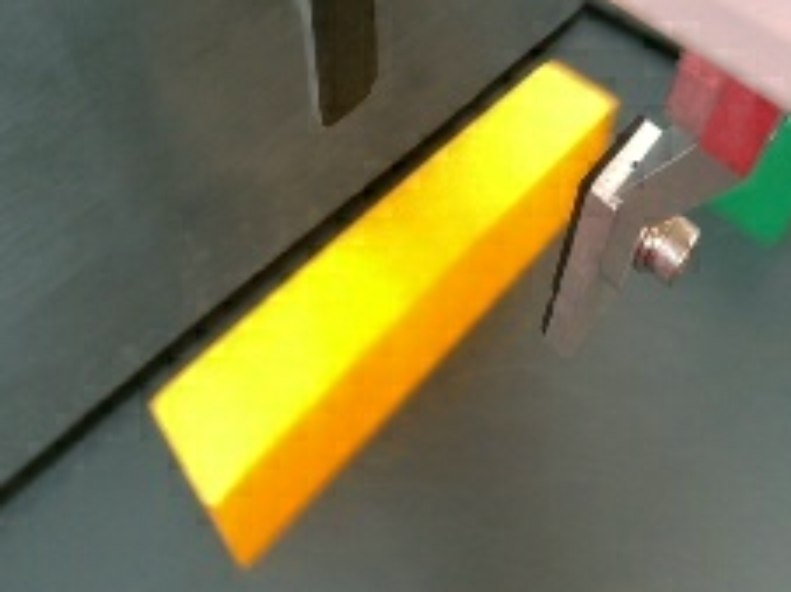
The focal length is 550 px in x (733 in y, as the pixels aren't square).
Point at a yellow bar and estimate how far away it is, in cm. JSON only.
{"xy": [281, 401], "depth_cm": 16.8}
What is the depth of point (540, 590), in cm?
17.3
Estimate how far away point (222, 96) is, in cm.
22.7
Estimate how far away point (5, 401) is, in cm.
19.1
